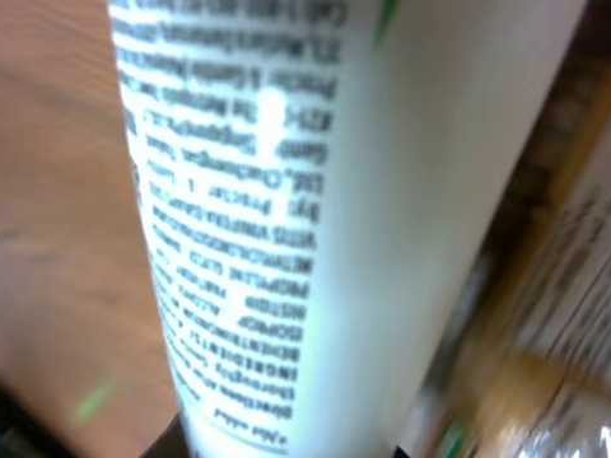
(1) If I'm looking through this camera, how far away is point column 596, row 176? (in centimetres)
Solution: 8.6 centimetres.
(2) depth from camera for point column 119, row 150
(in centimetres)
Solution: 14.9 centimetres.
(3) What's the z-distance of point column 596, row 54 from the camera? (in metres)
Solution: 0.079 metres.
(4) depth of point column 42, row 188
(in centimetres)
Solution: 18.5 centimetres.
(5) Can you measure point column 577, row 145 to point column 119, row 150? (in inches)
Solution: 5.5 inches.
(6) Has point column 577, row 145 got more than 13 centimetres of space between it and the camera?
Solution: No.
